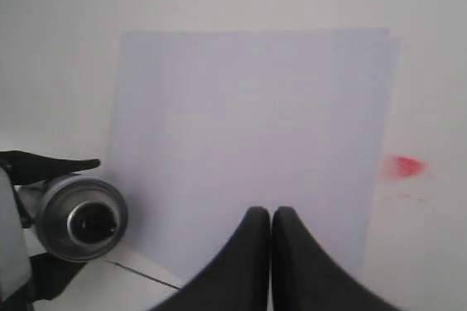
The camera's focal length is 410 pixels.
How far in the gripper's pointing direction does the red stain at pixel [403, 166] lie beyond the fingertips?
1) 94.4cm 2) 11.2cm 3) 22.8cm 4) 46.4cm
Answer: 2)
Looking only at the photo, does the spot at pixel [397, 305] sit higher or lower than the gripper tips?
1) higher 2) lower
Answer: 2)
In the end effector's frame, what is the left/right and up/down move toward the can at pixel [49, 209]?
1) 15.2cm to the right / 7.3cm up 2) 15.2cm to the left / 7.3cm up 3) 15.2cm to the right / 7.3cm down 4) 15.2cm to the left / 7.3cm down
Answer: 4)
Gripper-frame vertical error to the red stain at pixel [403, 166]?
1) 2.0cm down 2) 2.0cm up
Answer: 1)
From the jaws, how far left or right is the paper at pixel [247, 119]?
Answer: 1.2cm to the left
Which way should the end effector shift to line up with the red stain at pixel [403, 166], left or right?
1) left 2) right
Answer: 2)
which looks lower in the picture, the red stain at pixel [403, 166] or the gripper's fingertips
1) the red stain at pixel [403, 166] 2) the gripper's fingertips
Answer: 2)
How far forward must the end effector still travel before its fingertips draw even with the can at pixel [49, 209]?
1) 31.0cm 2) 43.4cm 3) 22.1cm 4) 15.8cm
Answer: 4)
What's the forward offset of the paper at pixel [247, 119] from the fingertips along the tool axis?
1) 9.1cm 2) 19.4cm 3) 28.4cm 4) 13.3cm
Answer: 2)
